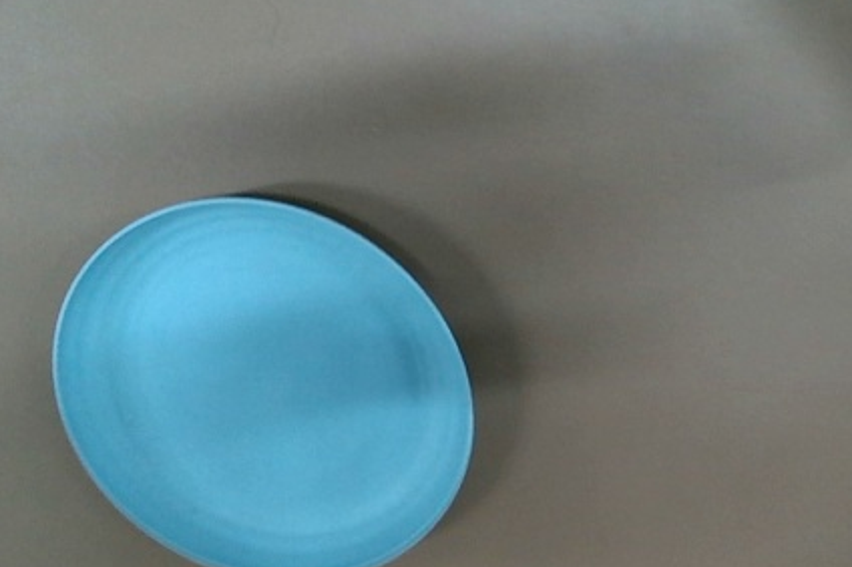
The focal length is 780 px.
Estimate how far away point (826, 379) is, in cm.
35.4
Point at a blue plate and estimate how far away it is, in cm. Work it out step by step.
Location: (262, 391)
Edges: (69, 293), (459, 488)
Apparent span = √((459 − 69)² + (488 − 293)²) = 436 px
Physical span ≈ 20.4 cm
Depth = focal length × physical span ÷ apparent span = 780 × 20.4 ÷ 436 = 36.5 cm
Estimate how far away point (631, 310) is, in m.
0.351
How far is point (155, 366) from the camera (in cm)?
38.3
